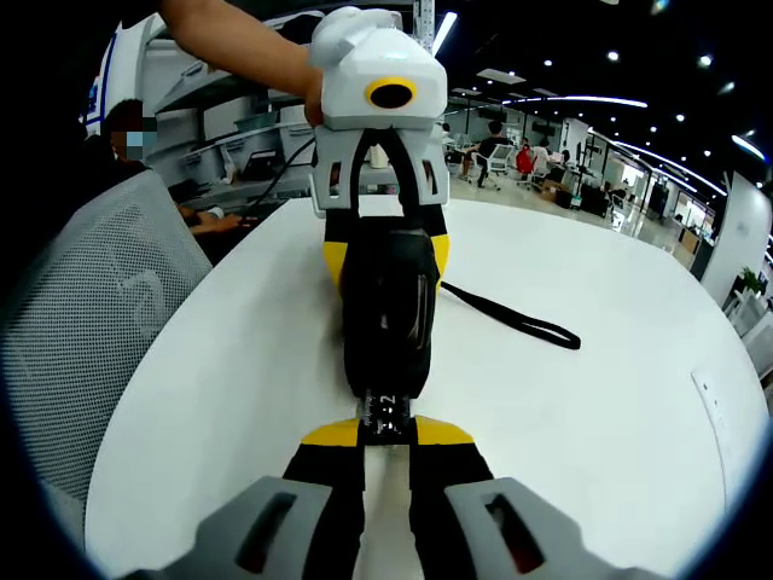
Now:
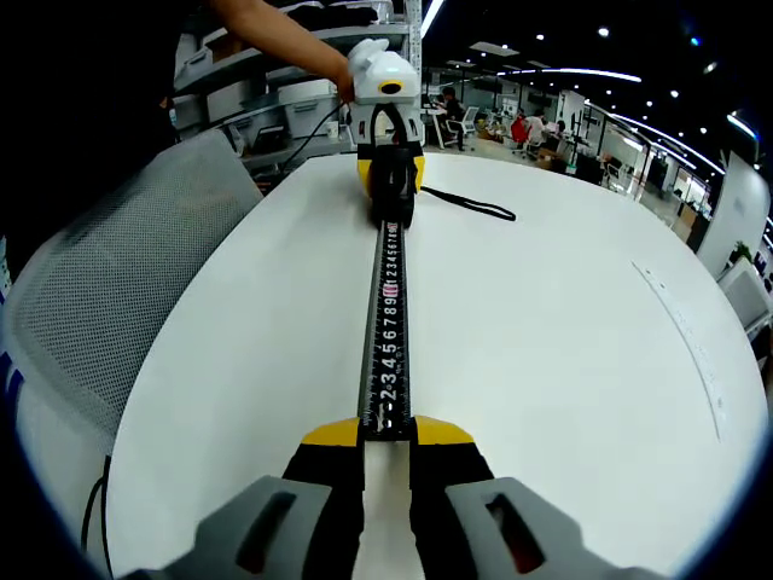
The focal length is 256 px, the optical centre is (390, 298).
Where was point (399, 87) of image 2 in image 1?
[407, 94]
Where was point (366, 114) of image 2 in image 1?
[345, 149]
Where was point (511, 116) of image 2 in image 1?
[516, 146]
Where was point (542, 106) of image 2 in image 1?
[546, 135]
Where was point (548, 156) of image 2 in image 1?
[554, 188]
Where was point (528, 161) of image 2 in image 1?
[533, 194]
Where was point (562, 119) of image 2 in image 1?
[566, 148]
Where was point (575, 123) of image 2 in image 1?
[581, 153]
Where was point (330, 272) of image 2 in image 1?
hidden
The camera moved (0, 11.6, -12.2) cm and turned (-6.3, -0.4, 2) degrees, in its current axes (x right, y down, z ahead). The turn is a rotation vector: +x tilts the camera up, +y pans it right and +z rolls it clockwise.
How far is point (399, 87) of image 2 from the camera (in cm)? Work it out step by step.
Match in image 1: (407, 94)
Lens distortion: too large to triangulate
Depth ≈ 21.6 cm
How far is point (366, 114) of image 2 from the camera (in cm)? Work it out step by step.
Match in image 1: (345, 149)
Lens distortion: too large to triangulate
Depth ≈ 26.0 cm
